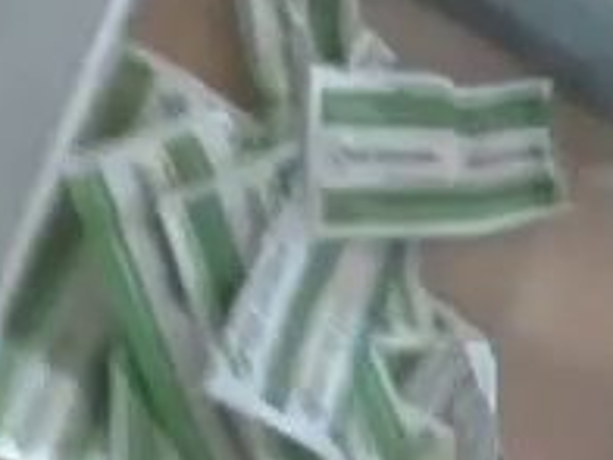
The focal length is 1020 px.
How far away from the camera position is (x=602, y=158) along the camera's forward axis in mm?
263

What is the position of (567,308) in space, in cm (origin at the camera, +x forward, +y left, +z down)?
(26.4, -6.9, 2.1)

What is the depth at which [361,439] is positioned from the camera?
210mm

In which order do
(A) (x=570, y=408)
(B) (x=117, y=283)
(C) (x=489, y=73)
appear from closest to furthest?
(B) (x=117, y=283) < (C) (x=489, y=73) < (A) (x=570, y=408)

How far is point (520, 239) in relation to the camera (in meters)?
0.26

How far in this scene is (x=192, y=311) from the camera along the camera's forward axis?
0.651ft

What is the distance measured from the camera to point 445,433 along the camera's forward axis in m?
0.23

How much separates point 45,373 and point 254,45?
0.08m

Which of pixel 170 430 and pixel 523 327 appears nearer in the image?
pixel 170 430

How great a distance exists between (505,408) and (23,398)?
0.12m

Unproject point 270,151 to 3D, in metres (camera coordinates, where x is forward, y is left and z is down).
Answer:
(0.203, 0.007, -0.015)

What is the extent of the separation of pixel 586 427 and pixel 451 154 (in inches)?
3.68

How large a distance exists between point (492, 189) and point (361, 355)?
0.06 meters

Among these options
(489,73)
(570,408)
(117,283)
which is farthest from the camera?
(570,408)

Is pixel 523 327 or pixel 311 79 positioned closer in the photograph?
pixel 311 79

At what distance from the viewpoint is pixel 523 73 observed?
9.82 inches

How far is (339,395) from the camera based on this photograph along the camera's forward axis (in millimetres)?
207

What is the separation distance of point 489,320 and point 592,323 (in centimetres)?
3.5

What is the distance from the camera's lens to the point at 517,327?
256 millimetres

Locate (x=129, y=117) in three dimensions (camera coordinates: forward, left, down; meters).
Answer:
(0.195, 0.032, -0.020)

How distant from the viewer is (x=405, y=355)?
0.23 meters

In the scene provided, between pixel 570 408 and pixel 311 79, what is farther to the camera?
pixel 570 408

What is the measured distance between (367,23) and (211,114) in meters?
0.05
